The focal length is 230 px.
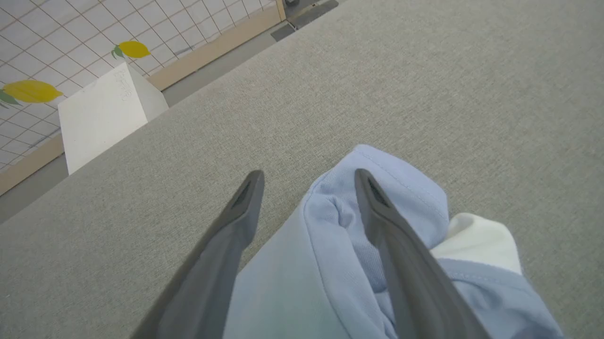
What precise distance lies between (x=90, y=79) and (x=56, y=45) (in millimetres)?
108

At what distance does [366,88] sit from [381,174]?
0.346ft

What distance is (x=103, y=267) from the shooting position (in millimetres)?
191

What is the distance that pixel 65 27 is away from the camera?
0.474m

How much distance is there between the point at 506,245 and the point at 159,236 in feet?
0.824

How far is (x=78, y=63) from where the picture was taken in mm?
543

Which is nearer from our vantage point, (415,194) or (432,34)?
(415,194)

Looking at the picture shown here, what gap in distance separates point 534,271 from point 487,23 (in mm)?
250

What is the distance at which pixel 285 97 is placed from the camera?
23.6 centimetres

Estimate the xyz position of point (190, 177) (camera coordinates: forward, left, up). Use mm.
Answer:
(213, 103, -15)

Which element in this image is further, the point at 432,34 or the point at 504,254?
the point at 432,34

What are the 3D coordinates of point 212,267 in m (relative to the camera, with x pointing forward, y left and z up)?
(0.064, 0.025, -0.030)

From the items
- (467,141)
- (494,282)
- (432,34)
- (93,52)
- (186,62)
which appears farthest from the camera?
(186,62)

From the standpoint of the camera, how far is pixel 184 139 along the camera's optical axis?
0.767 feet

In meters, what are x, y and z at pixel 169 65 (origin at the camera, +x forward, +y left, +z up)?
(0.683, 0.398, 0.289)

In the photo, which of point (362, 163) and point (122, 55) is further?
point (122, 55)

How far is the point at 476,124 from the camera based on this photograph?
197 millimetres

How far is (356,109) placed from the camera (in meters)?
0.218

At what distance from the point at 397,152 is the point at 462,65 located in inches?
4.73

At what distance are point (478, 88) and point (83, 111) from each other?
811 millimetres

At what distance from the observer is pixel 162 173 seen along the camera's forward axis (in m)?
0.220

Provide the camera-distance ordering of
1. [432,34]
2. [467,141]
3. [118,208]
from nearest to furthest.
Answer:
[467,141], [118,208], [432,34]

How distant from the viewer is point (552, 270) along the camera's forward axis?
0.153 m
